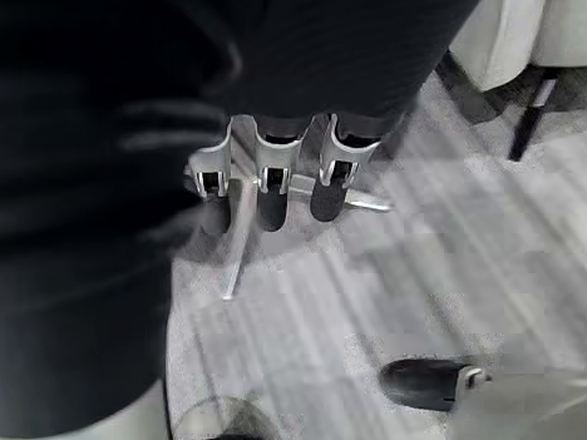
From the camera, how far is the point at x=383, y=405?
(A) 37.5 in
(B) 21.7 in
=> B
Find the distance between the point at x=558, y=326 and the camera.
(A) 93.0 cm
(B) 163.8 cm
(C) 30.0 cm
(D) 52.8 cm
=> D
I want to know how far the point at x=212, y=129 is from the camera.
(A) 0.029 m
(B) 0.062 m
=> B
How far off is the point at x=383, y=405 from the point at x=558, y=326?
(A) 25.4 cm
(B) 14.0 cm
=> A
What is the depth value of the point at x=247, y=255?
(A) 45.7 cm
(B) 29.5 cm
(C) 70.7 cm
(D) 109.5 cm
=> C
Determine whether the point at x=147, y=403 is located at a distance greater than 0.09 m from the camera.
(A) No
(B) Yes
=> A
